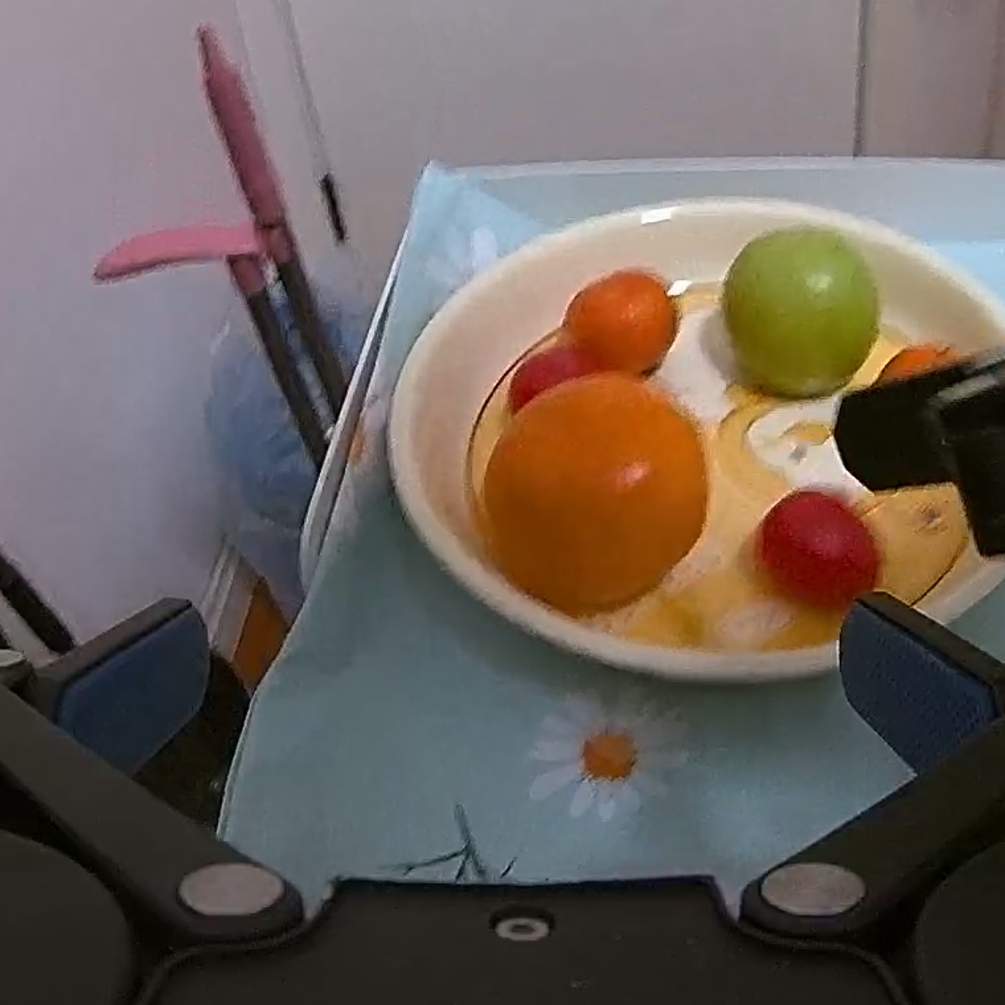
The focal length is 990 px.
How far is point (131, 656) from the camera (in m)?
0.118
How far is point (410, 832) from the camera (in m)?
0.227
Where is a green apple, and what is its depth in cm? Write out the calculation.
Location: (803, 310)
Endpoints: (781, 230), (822, 393)
Size in pixels = √((822 - 781)² + (393 - 230)²) = 168 px
Physical size ≈ 5.4 cm
Depth = focal length × physical size / size in pixels = 990 × 5.4 / 168 = 31.8 cm
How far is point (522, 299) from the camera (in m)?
0.346
